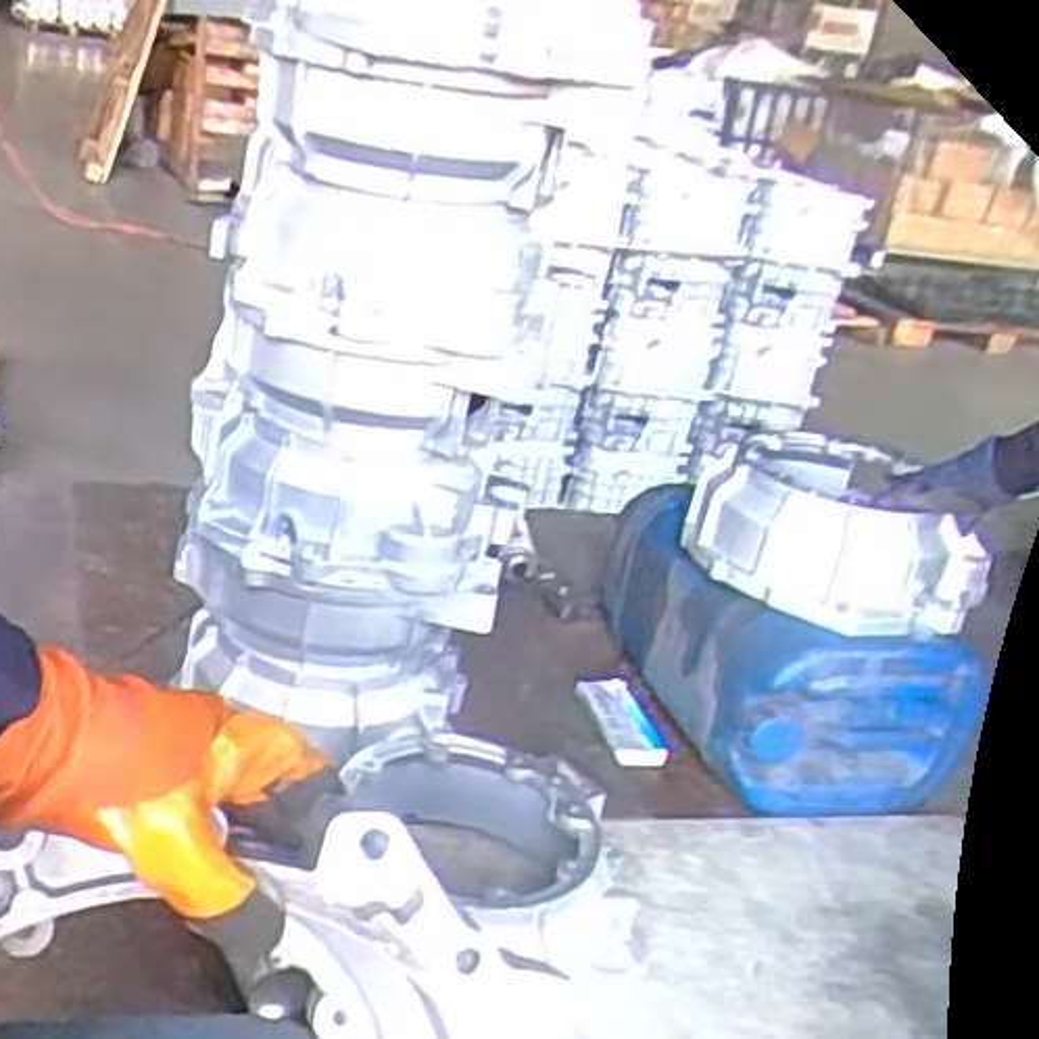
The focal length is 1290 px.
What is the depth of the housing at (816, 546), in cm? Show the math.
Edges: (693, 481), (986, 588)
True size ≈ 34.4 cm
Size in pixels = √((986 − 693)² + (588 − 481)²) = 312 px
Depth = focal length × true size / size in pixels = 1290 × 34.4 / 312 = 142.2 cm
